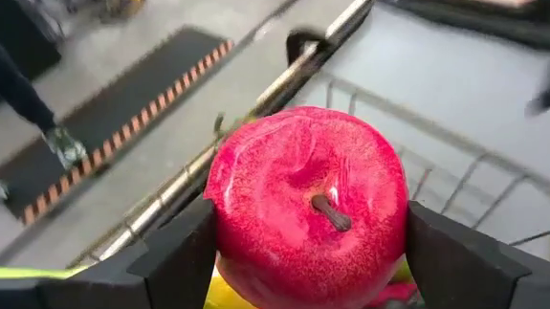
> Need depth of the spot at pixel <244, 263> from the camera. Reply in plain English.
Roughly 0.092 meters.
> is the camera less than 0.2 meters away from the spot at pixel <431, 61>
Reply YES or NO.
NO
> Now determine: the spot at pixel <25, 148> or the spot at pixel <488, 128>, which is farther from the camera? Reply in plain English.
The spot at pixel <25, 148> sits farther back.
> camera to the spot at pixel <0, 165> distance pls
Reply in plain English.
It's roughly 1.682 meters from the lens.
